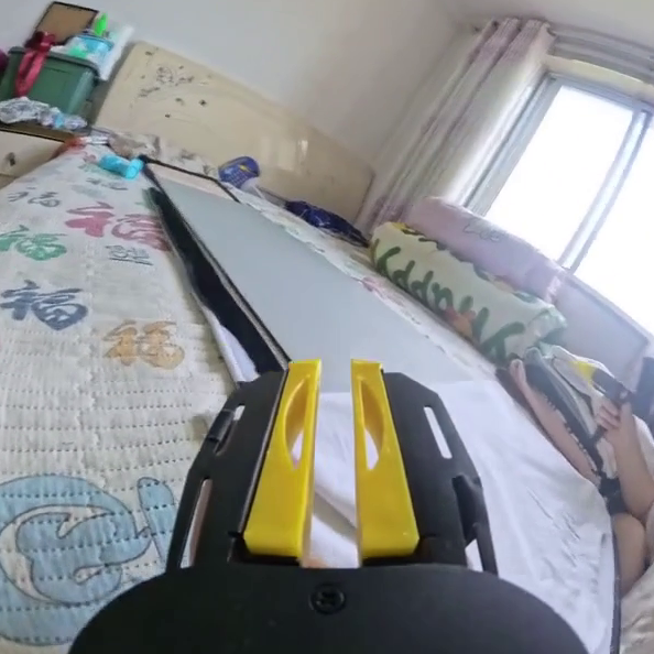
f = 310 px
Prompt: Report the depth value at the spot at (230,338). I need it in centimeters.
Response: 60.5 cm

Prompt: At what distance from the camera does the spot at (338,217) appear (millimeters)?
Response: 4356 mm

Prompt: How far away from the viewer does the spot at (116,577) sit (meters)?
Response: 0.184 m

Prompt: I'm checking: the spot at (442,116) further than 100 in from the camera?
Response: Yep

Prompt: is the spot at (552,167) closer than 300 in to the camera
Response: Yep

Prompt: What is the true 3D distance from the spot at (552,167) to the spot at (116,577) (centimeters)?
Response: 510.7 cm

